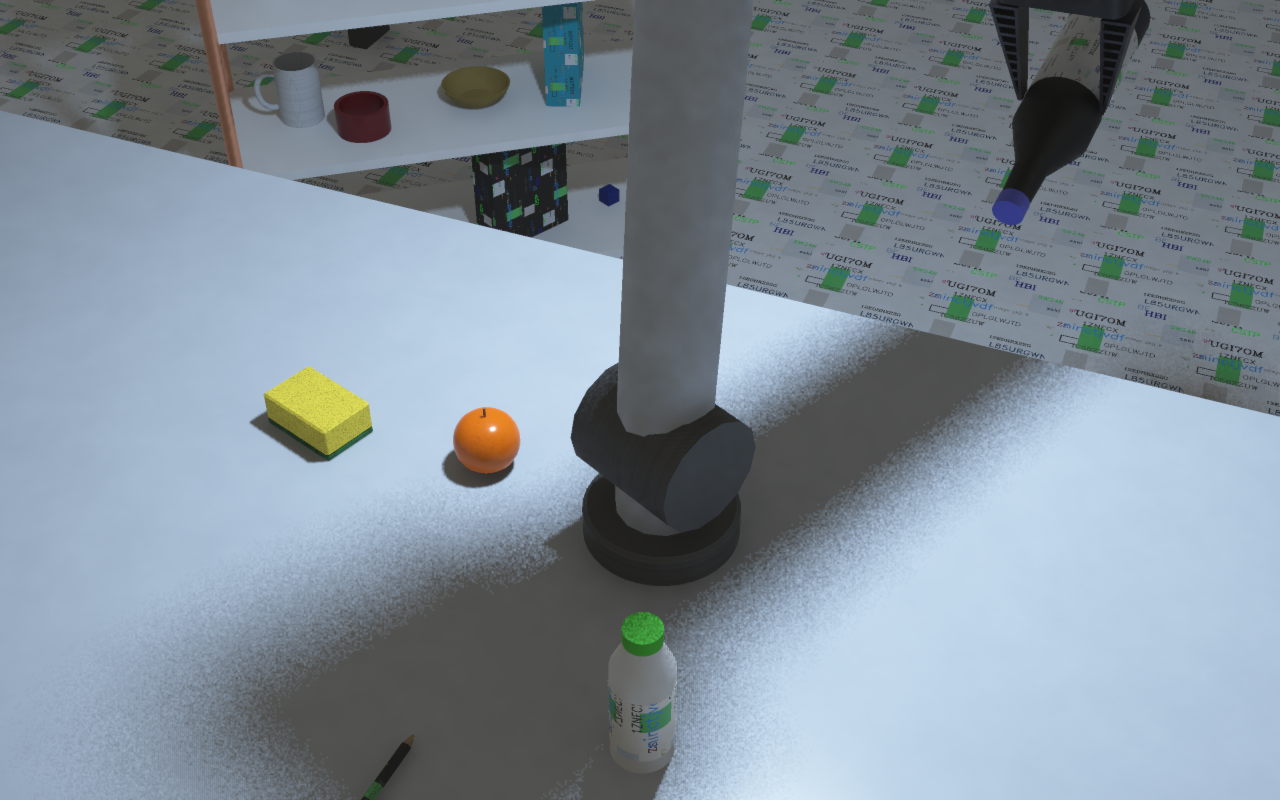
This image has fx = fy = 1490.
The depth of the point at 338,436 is 1.38 m.
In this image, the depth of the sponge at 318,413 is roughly 1.38 m.
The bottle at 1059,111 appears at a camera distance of 1.39 m.
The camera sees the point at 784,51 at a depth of 3.33 m.
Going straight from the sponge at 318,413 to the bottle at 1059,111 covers 0.75 m.
